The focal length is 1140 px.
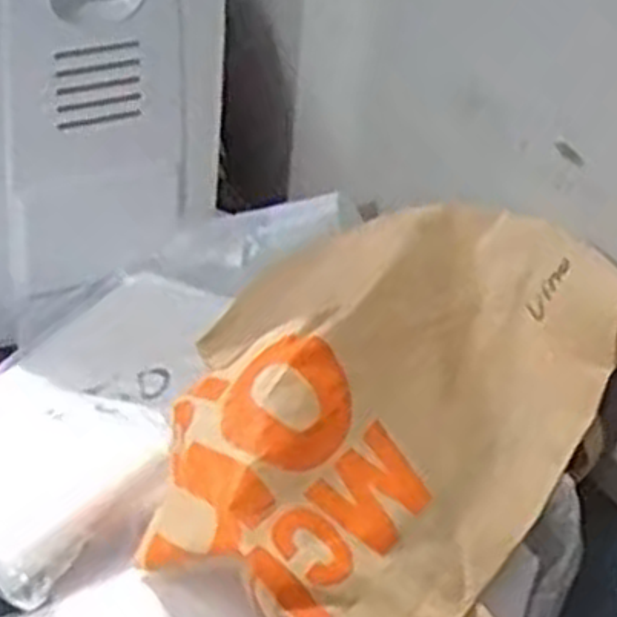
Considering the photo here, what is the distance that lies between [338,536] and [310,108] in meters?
0.53

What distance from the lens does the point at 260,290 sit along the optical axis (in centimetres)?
87.0

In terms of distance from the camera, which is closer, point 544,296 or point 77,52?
point 544,296

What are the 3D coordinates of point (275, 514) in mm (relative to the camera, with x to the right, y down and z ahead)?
(-20, 122, 669)

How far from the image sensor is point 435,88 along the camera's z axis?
98.3 cm

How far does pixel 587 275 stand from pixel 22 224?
463mm

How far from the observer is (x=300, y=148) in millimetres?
1116

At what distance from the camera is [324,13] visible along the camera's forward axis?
1059 mm

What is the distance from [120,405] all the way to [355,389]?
0.19m

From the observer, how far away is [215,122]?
3.372 ft

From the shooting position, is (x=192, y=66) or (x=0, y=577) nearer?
(x=0, y=577)

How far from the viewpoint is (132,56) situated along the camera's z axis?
3.100ft

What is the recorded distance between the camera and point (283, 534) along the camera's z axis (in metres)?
0.67

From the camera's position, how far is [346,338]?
2.477ft

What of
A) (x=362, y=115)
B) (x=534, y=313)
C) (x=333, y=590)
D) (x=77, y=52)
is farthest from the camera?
(x=362, y=115)

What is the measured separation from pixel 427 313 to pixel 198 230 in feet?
1.00

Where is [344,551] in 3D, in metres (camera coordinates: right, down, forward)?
(0.021, 0.144, 0.671)

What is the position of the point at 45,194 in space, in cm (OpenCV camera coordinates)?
(-22.4, -9.7, 95.8)

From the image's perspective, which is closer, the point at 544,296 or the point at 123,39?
the point at 544,296

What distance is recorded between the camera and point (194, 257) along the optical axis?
102.7cm

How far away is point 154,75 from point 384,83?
7.91 inches

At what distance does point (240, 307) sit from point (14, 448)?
200mm

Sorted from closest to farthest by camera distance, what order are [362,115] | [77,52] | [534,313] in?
[534,313], [77,52], [362,115]
